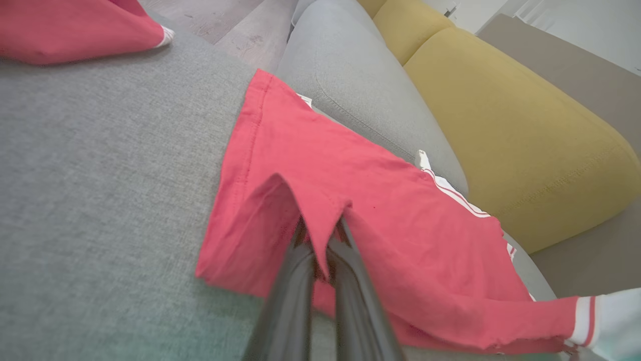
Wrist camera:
the yellow cushion near [501, 115] to pixel [166, 139] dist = 92 cm
3D dist pixel [284, 114] to the grey cushion near [360, 85] = 37 cm
measured depth of pixel [284, 114] = 23 cm
dist pixel [94, 287] to pixel [438, 172] = 63 cm
